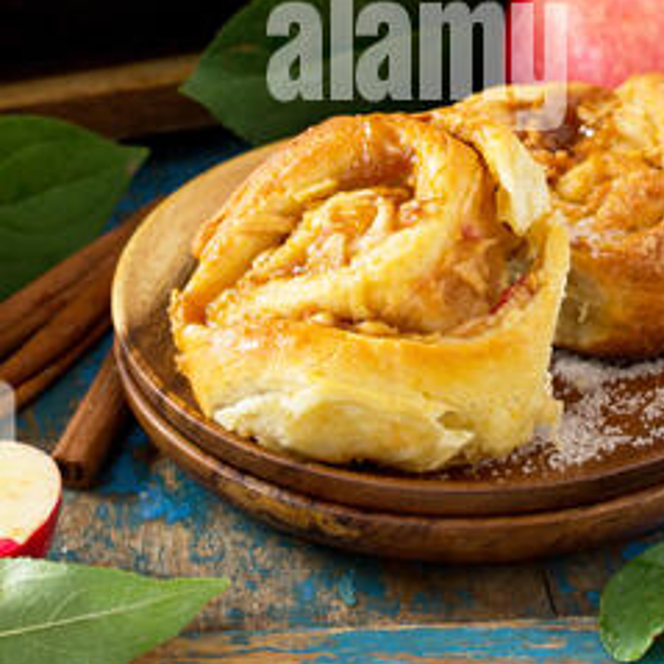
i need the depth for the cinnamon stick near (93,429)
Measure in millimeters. Roughly 614 mm from the viewpoint.
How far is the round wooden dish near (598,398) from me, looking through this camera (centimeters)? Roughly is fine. I'd estimate 60 cm.
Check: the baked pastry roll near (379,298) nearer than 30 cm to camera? no
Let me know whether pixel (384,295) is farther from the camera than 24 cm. yes
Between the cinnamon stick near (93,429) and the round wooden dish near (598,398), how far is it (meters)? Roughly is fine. 0.11 m
